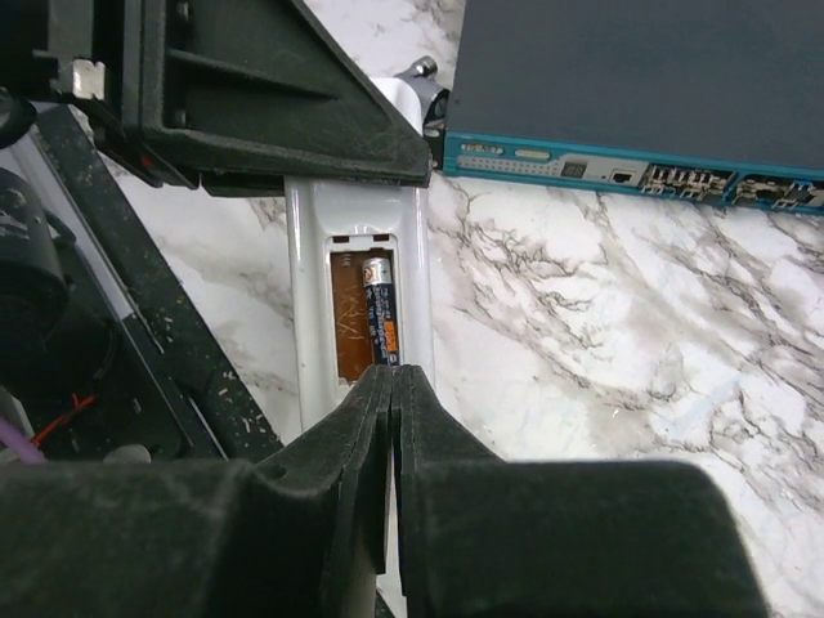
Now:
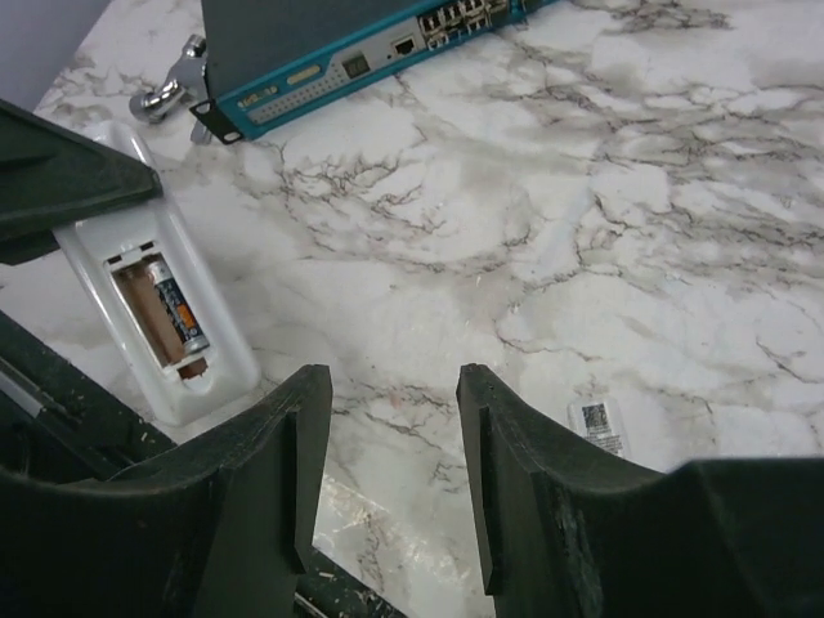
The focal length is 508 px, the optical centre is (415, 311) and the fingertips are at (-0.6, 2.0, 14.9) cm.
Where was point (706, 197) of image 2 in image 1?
out of view
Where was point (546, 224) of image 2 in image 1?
[690, 394]
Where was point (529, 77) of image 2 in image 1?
[714, 260]
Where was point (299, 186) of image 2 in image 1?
[476, 241]
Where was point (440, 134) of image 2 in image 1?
[621, 266]
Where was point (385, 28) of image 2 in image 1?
[620, 158]
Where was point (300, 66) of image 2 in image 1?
[535, 147]
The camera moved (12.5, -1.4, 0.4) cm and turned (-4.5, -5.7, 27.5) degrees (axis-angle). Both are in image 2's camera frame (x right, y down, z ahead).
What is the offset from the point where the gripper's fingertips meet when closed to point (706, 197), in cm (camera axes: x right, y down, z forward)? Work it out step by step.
Same point in image 1: out of view, so can't triangulate
Estimated depth ~ 26.9 cm
Right of the camera ~ 15.6 cm
Down from the camera ~ -6.1 cm
Offset = (right, down, depth) - fingertips = (15.6, -6.1, 26.9) - (-0.6, 2.0, 14.9) = (16.2, -8.1, 12.0) cm
Would the fingertips close on that exact spot? no
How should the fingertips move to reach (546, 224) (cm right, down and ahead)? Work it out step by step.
Same point in image 1: (690, 394)
Lens distortion: small
Without the rotation = (690, 394) rotated by (4.5, 5.7, -27.5) degrees = (756, 202)
Disparity in x = 756 - 546 = 210 px
Pixels from centre = 756 - 415 = 341 px
Depth = (focal length * move right - pixels from centre * move ahead) / disparity = (508 * 12.5 - 341 * 0.4) / 210 = (6350 - 136.4) / 210 = 6213.6 / 210 = 29.6 cm
Right of the camera = (x - centre x) * depth / focal length = (546 - 415) * 29.6 / 508 = 7.6 cm
Down from the camera = (y - centre y) * depth / focal length = (224 - 311) * 29.6 / 508 = -5.1 cm
Offset = (right, down, depth) - fingertips = (7.6, -5.1, 29.6) - (-0.6, 2.0, 14.9) = (8.2, -7.1, 14.7) cm
Would the fingertips close on that exact spot? no
